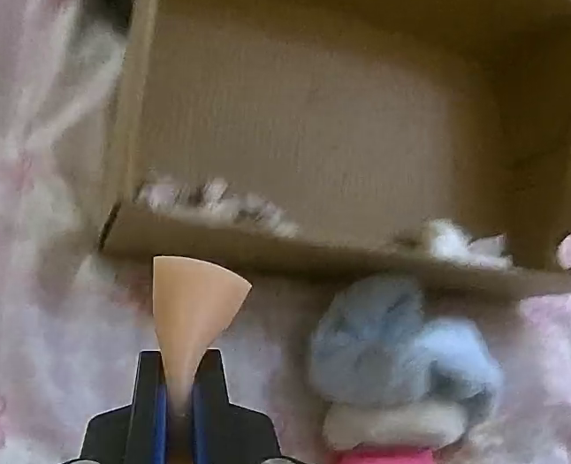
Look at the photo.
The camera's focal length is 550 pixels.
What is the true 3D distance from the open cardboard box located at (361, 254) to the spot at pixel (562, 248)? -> 20.1 cm
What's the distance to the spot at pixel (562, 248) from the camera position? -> 33.1 cm
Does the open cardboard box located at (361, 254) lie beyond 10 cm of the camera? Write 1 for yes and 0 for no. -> 1
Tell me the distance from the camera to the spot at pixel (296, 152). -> 30.6 cm
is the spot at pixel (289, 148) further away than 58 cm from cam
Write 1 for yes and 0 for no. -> 0
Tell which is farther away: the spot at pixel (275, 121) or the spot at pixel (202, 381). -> The spot at pixel (275, 121)
